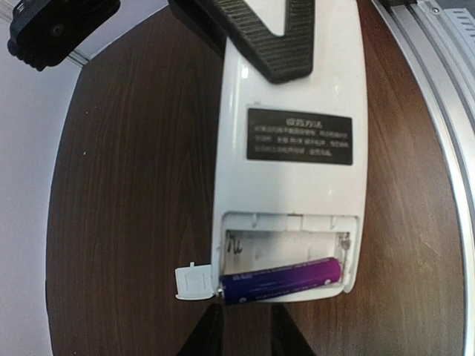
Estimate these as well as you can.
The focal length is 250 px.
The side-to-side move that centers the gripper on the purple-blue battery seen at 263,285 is 5 mm right.
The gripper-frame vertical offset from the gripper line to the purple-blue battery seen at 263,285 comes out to 27 mm up.
